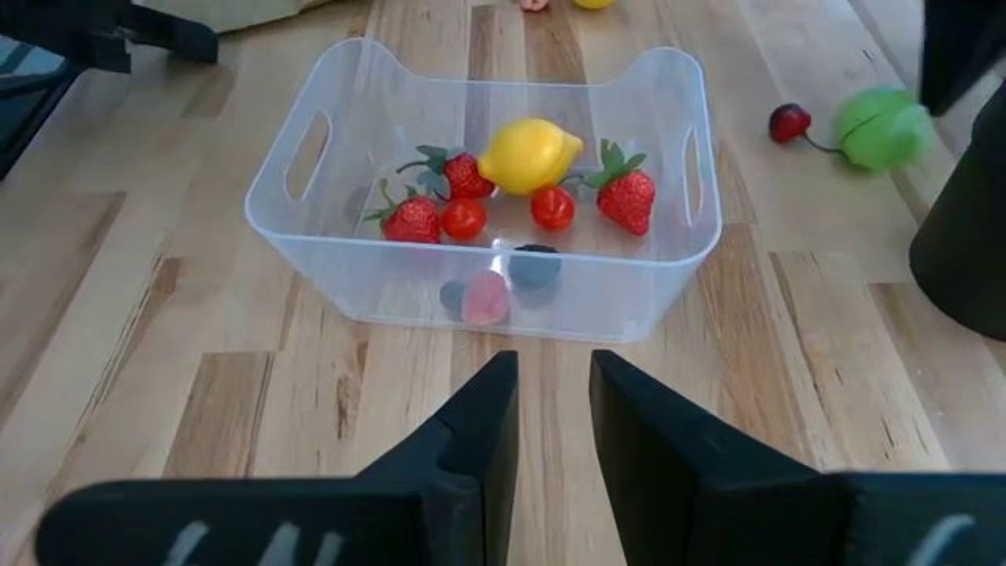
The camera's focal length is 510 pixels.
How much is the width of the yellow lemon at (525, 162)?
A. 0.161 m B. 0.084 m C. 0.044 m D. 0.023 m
C. 0.044 m
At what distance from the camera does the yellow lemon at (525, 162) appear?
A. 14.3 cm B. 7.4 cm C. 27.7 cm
C. 27.7 cm
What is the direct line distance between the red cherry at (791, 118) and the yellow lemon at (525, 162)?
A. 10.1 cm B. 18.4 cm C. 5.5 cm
B. 18.4 cm
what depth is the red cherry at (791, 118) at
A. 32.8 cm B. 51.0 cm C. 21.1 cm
A. 32.8 cm
